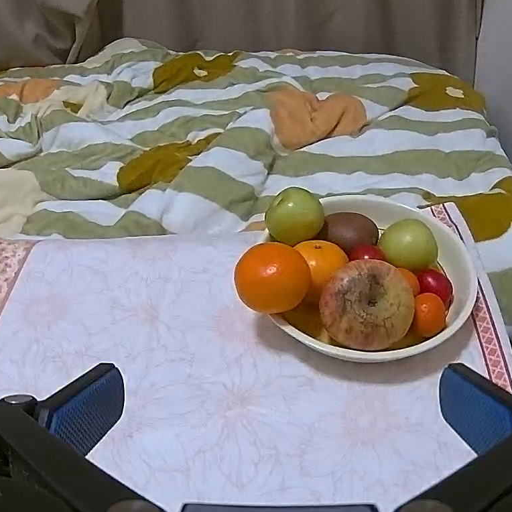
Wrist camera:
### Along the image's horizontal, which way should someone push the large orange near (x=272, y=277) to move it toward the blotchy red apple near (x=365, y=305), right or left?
Right.

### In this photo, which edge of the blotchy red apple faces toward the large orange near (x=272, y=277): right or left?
Left.

